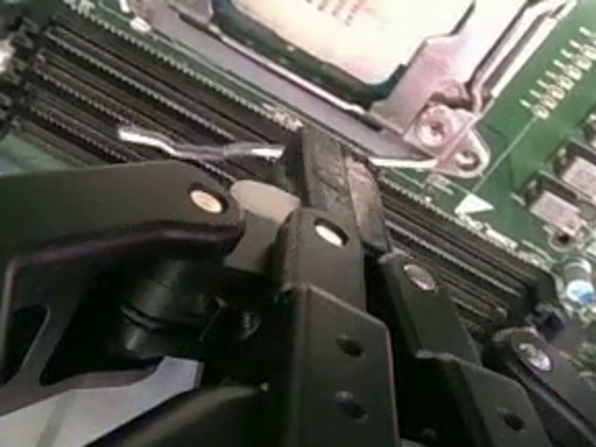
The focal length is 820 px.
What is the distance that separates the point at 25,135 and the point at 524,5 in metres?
0.122

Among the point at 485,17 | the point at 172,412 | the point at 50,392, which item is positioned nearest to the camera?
the point at 172,412

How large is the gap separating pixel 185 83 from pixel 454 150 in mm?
65

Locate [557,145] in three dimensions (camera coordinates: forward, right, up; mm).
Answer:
(190, 59, 18)

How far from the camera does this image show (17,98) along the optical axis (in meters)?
0.192

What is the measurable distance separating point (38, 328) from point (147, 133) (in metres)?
0.109

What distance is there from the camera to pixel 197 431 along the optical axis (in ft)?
0.269

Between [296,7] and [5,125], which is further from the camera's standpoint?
[5,125]

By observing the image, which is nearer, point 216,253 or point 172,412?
point 172,412

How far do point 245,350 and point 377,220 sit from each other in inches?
1.74

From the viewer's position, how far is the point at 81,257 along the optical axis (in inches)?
3.70

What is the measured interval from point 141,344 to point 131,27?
0.100 m

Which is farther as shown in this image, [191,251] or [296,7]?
[296,7]

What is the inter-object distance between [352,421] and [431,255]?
12.9 cm

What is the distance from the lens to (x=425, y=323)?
0.384 ft

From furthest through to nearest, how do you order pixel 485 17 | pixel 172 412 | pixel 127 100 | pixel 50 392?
pixel 127 100 → pixel 485 17 → pixel 50 392 → pixel 172 412

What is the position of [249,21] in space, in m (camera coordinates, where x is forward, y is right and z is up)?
(0.177, -0.011, 0.044)

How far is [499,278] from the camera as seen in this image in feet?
0.686

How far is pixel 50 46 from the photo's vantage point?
0.188 meters

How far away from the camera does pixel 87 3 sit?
18.5 cm

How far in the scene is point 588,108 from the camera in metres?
0.184

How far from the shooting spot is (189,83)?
0.191 metres

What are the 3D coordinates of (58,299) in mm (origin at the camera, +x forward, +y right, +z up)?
(95, -28, -9)
